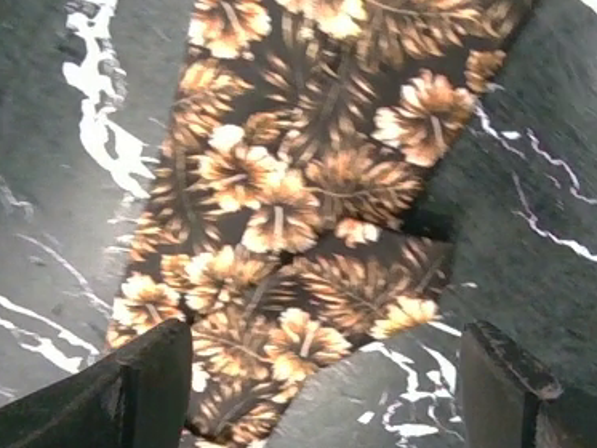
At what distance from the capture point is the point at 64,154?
218 millimetres

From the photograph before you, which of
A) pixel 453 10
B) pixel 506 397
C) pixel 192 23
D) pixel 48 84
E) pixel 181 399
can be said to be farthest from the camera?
pixel 48 84

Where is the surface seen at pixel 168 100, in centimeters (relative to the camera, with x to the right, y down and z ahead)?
(-3.5, -3.4, 19.8)

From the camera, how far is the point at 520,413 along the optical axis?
0.091 meters

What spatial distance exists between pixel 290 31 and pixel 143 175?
66mm

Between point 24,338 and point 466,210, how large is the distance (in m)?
0.170

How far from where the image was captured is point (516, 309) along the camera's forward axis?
0.631 ft

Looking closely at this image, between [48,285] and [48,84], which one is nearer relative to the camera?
[48,84]

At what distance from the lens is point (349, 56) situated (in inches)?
6.79

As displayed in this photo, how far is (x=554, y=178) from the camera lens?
17.3 centimetres

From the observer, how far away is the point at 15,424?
9.0 centimetres

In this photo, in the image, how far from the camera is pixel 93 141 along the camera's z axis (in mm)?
213

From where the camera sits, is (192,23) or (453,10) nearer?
(453,10)

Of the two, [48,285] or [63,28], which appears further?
[48,285]

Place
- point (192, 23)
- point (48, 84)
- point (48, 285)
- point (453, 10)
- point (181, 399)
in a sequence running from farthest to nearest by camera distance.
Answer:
point (48, 285), point (48, 84), point (192, 23), point (453, 10), point (181, 399)

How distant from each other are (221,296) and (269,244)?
2.5 centimetres

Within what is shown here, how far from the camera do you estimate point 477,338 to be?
128 millimetres

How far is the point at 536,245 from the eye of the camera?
18.2cm

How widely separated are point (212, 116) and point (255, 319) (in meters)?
0.060

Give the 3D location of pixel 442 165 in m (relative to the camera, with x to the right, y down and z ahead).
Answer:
(0.038, -0.015, 0.181)

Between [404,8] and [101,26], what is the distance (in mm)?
84

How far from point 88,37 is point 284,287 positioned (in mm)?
87

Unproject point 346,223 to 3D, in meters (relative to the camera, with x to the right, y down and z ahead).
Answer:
(0.013, 0.000, 0.188)
